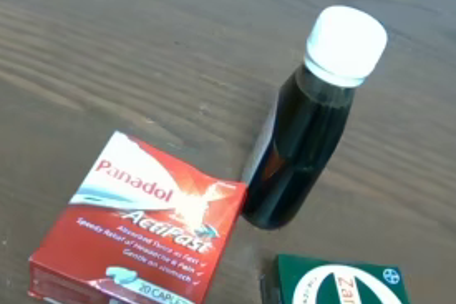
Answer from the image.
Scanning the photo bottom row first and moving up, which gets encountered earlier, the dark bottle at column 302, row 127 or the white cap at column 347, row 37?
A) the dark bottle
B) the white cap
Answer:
A) the dark bottle
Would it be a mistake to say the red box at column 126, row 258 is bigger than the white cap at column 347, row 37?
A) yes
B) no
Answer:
B) no
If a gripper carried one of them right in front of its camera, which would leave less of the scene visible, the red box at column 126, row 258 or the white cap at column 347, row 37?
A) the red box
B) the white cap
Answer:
A) the red box
